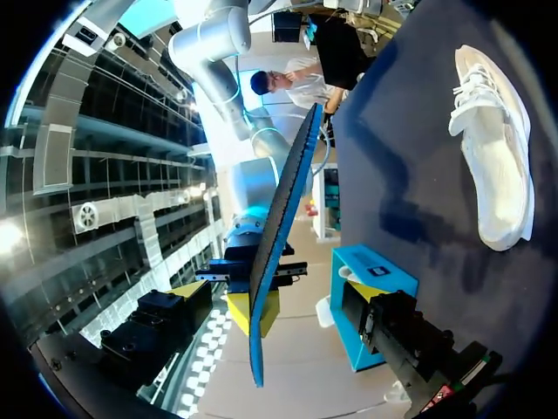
the point at (193, 256) depth (m) = 6.18
the point at (384, 111) distance from viewpoint (m) = 0.42
the point at (291, 97) observed depth (m) = 1.26
